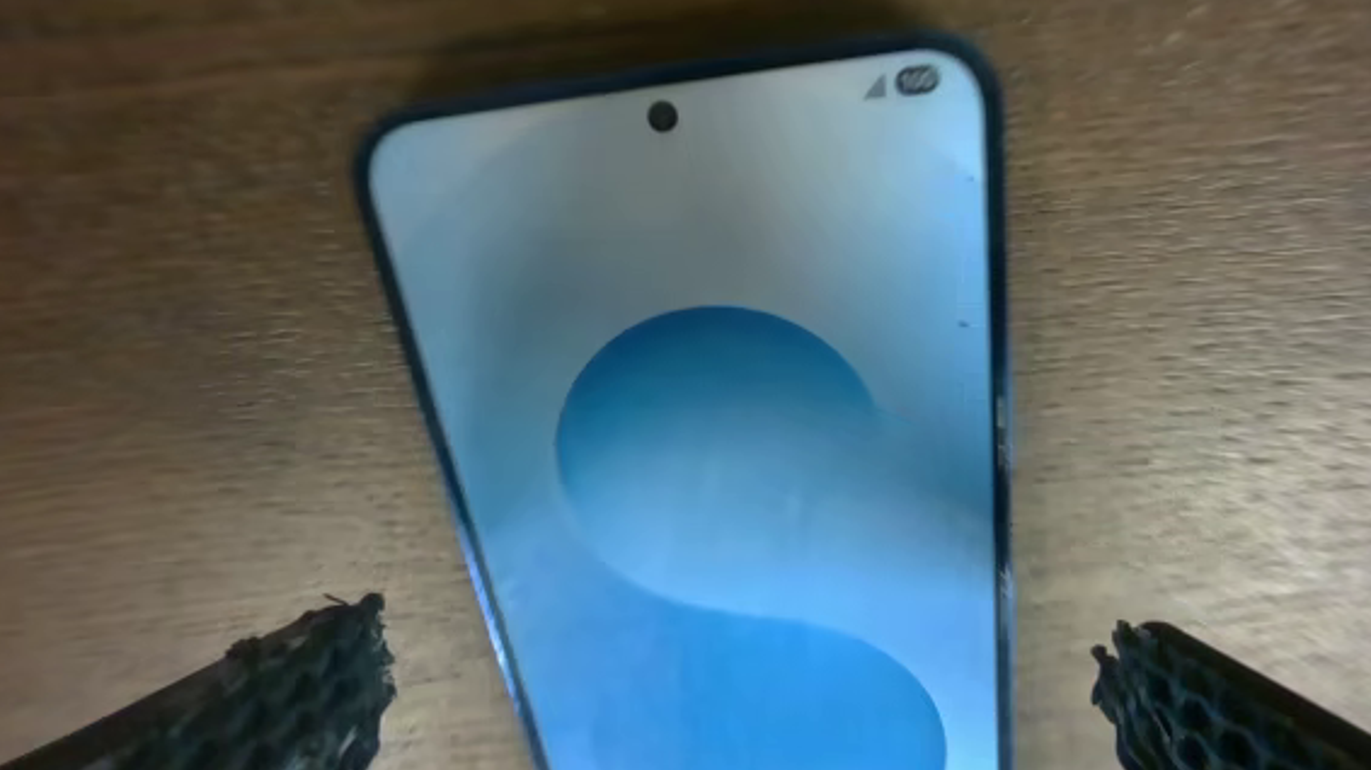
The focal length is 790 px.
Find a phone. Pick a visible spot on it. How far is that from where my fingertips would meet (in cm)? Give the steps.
Where the fingertips would meet: at (754, 657), depth ~ 9.5 cm
Phone: at (689, 243), depth ~ 9.4 cm
Ahead = object depth - fingertip depth = 9.4 - 9.5 = -0.1 cm
Right of the fingertips ~ -0.8 cm
Down from the fingertips ~ -5.0 cm
Total distance = sqrt(ahead**2 + right**2 + down**2) = sqrt((-0.1)**2 + (-0.8)**2 + (-5.0)**2) = 5.1 cm
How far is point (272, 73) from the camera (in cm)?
9.8
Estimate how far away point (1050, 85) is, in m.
0.098
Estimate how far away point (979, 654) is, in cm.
11.6
